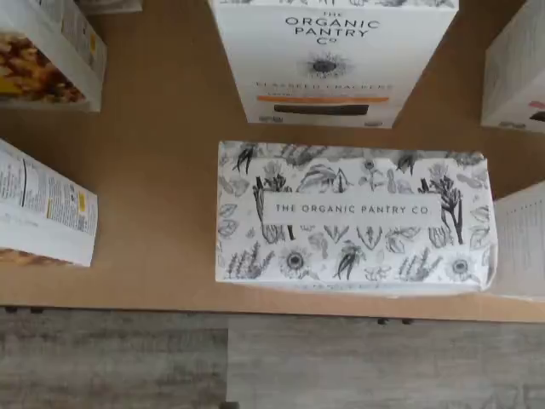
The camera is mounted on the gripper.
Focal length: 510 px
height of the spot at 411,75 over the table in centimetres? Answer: 10.5 centimetres
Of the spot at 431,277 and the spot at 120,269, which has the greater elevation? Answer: the spot at 431,277
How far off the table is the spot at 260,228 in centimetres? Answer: 18.5 centimetres
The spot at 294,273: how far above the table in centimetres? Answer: 18.3 centimetres
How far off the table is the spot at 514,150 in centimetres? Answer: 0.0 centimetres
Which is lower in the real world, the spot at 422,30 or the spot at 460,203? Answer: the spot at 422,30
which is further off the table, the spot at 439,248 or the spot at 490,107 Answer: the spot at 439,248
